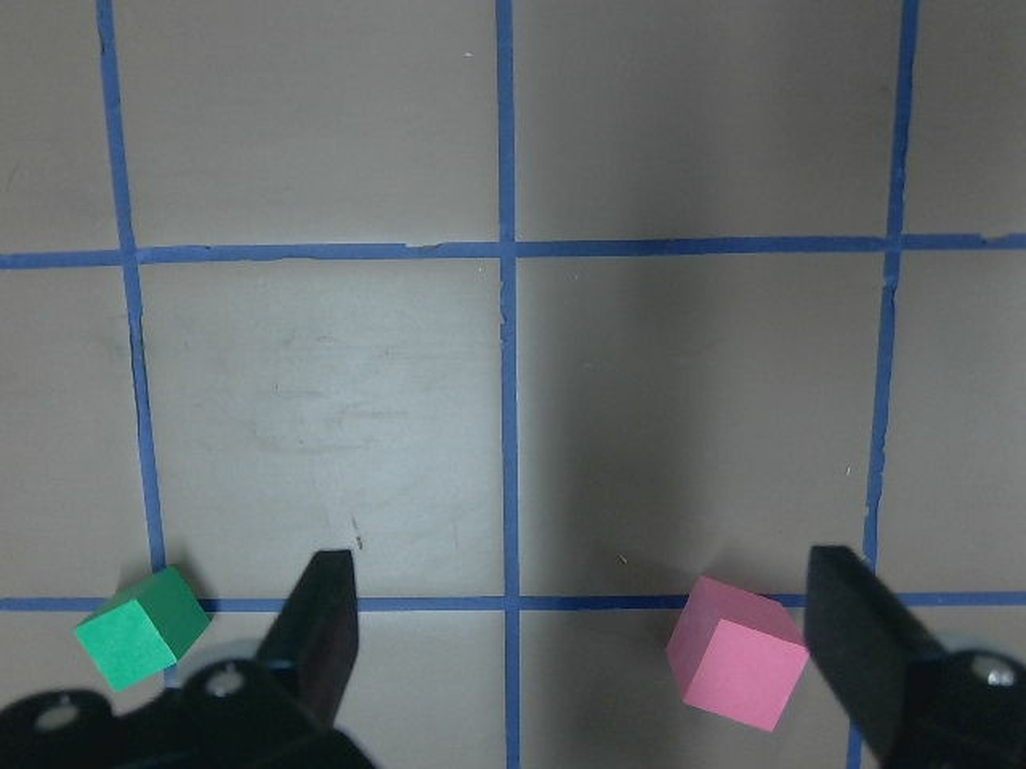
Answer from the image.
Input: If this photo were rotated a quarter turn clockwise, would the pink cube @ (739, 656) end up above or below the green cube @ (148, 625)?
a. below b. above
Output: a
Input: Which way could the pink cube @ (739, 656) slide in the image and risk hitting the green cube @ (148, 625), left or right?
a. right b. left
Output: b
